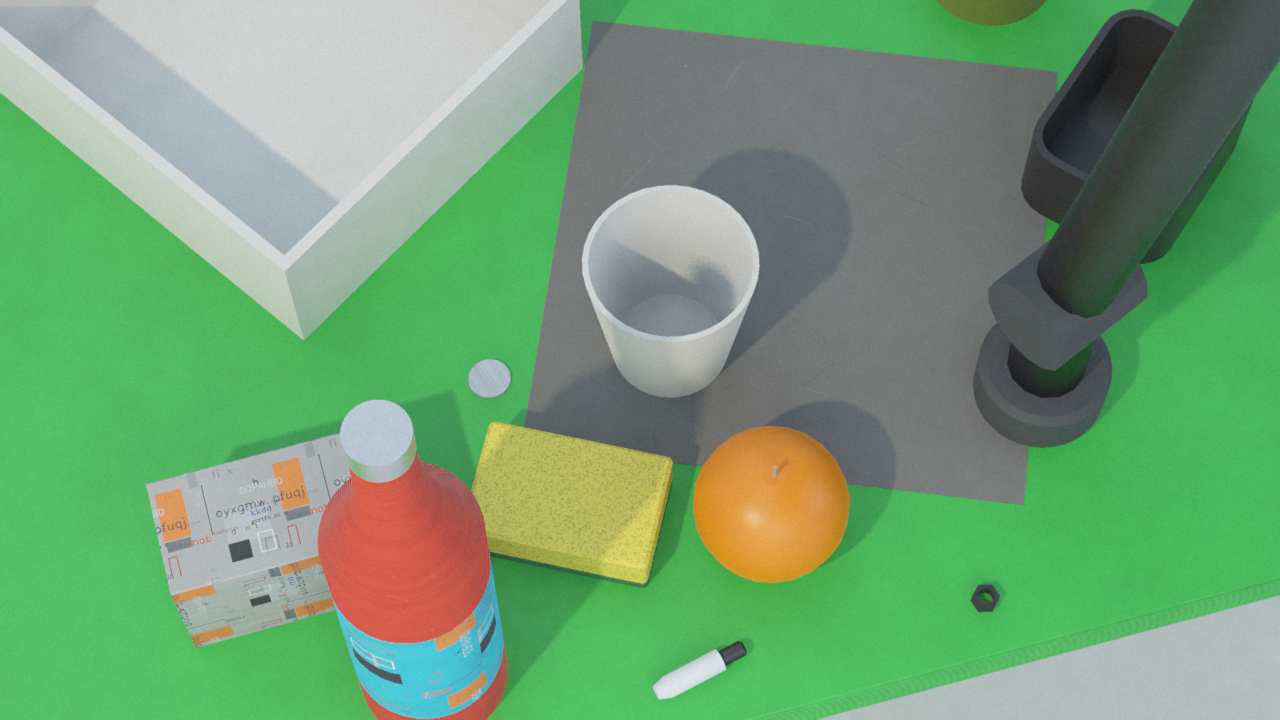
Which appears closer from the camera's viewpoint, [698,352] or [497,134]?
[698,352]

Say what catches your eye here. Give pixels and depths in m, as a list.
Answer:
- box [248, 539]: 1.295 m
- sponge [572, 503]: 1.354 m

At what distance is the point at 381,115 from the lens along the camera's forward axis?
148.9cm

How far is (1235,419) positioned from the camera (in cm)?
140.6

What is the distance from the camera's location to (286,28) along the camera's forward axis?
1515 millimetres

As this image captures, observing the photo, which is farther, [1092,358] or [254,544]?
[1092,358]

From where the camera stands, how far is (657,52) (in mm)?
1508

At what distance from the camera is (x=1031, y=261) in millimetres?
1296

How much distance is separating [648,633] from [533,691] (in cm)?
6.7

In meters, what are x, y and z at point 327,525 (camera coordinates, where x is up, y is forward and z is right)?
(-0.074, 1.167, -0.139)

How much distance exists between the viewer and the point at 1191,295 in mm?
1438

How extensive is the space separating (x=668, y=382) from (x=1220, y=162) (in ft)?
1.094

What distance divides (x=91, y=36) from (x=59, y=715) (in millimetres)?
409

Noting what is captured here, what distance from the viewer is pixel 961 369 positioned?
4.655 ft

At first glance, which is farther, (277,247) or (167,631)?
(277,247)

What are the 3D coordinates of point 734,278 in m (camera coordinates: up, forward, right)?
(0.043, 1.383, 0.050)

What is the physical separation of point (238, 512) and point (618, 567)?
19.6 cm

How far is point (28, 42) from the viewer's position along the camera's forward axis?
149.2cm
